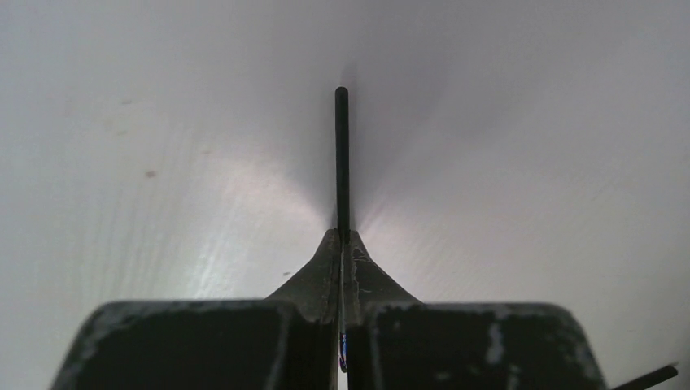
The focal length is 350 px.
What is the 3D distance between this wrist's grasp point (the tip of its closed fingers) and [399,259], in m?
0.031

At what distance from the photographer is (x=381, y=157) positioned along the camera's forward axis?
0.132 metres

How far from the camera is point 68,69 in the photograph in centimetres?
11.2

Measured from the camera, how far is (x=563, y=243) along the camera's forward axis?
0.159 m

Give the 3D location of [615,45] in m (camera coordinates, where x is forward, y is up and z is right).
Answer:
(0.112, 0.049, 0.087)

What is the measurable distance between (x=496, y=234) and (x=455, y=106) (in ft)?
0.213

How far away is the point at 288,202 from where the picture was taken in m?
0.143

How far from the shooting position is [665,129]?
0.422 ft

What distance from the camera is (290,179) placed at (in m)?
0.137

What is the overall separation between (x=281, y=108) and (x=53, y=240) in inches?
4.71

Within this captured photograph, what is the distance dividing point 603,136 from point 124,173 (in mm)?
182

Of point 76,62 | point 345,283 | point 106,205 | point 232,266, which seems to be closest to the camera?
point 345,283

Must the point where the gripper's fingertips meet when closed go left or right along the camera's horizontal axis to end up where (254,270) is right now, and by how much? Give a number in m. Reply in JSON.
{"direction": "left", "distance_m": 0.042}

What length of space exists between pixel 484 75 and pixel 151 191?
13.1 centimetres

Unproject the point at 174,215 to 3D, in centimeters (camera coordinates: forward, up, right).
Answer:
(14.5, -0.8, -7.2)

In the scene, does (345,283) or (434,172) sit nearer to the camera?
(345,283)

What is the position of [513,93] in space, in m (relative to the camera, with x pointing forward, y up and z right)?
(0.120, 0.035, 0.057)

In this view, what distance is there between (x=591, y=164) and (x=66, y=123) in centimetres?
19.6

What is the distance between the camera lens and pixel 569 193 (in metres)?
0.144

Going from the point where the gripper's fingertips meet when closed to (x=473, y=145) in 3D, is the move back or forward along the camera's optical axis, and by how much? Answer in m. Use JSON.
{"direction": "back", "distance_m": 0.019}

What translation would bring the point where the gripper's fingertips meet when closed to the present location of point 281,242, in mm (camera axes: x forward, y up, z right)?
(5, -3, -27)

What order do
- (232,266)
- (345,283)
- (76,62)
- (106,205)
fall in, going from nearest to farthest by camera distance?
1. (345,283)
2. (76,62)
3. (106,205)
4. (232,266)

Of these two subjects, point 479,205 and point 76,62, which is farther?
point 479,205

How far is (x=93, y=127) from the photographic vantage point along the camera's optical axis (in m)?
0.123

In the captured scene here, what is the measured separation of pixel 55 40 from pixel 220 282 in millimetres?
112

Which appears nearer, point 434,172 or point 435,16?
point 435,16

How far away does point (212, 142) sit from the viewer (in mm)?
127
